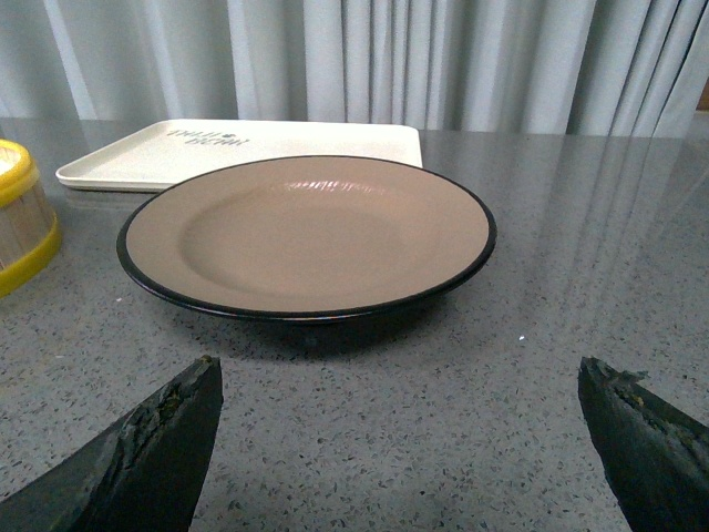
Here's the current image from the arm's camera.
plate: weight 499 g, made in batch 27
Operator: Is the spot at (443, 223) or the spot at (261, 38) the nearer one? Answer in a sentence.
Robot: It's the spot at (443, 223).
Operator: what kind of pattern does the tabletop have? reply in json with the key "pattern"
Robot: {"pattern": "speckled"}
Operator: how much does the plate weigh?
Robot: 499 g
Operator: How far is the pale curtain @ (365, 54) located from the tray @ (238, 150)? (in centimetres) Tell me briefly.
Robot: Approximately 23.8 cm.
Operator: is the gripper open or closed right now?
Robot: it's open
Operator: distance camera the tray @ (238, 150)
(in centimetres) Answer in a sentence.
Robot: That's 57.6 cm.
Operator: From the camera, how far is the pale curtain @ (365, 54)? (in centimetres) Tell me briefly.
Robot: 63.9 cm or so.
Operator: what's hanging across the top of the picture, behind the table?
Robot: a curtain
